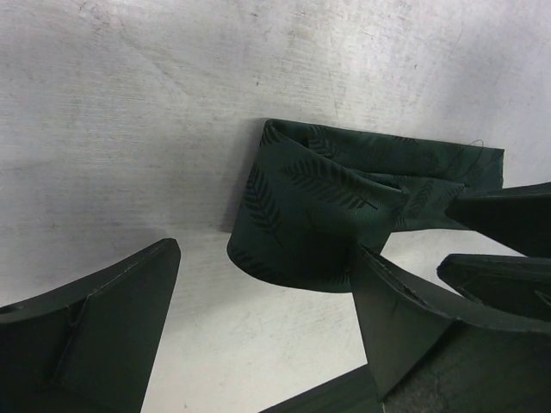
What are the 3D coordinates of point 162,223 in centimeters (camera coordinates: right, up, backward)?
(-5.0, -0.6, -15.3)

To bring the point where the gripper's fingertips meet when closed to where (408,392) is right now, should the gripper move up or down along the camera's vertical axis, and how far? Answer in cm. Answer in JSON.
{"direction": "down", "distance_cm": 2.8}

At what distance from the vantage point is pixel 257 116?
156mm

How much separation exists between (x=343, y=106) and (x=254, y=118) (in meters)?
0.055

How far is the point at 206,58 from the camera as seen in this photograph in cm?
13.2

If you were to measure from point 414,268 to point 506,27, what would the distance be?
7.79 inches

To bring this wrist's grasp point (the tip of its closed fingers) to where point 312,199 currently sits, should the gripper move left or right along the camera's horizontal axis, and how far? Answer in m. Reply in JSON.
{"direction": "right", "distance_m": 0.020}

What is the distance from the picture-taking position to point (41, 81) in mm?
108

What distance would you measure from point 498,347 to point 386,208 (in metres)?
0.101

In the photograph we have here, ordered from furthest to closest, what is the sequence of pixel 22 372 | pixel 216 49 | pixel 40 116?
pixel 216 49, pixel 40 116, pixel 22 372

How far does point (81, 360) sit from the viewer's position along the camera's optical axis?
77 mm

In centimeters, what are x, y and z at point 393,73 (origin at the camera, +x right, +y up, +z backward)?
(6.7, 7.7, -19.0)

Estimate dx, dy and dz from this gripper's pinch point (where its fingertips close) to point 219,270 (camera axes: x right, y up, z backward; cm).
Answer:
(-2.5, -1.5, -3.4)

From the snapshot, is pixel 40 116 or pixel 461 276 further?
pixel 461 276

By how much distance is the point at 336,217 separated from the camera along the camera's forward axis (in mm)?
137

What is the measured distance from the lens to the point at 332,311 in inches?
10.40

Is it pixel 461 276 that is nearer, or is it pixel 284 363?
pixel 461 276

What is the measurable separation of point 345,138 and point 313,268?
0.080 m

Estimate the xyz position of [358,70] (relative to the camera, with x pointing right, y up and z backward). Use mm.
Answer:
(44, 73, -176)

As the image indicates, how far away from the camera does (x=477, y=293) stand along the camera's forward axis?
0.506ft

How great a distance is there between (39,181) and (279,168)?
0.287 feet

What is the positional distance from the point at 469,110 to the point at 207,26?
8.19 inches

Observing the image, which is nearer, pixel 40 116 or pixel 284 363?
pixel 40 116

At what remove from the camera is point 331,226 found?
0.138 metres

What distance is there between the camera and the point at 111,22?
111 mm

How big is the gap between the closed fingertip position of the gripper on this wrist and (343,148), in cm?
7.9

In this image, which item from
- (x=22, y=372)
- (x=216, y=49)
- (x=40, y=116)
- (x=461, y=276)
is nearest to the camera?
(x=22, y=372)
